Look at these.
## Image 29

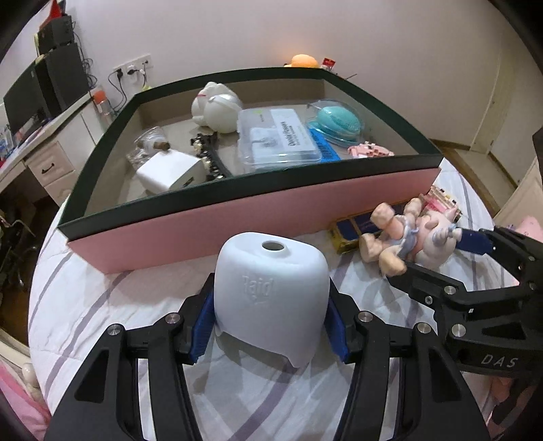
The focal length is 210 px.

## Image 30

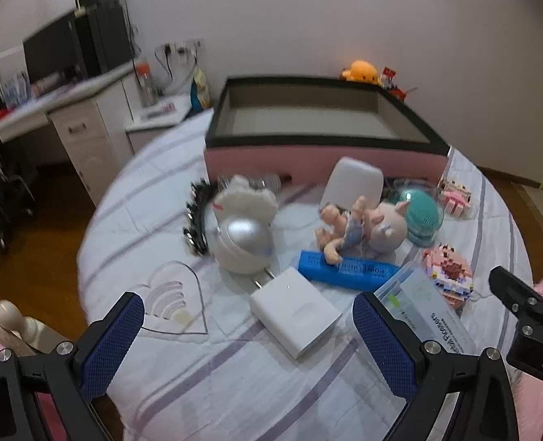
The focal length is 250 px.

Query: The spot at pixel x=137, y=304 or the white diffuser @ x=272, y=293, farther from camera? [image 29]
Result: The spot at pixel x=137, y=304
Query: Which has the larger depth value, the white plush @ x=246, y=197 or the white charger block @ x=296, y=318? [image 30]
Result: The white plush
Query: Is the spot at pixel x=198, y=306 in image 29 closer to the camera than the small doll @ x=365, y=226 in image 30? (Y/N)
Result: Y
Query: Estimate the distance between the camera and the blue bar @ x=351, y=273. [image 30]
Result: 17.8 cm
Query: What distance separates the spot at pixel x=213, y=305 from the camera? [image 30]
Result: 17.0 cm
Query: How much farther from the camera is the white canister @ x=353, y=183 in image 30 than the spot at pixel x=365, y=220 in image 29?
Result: 7.7 cm
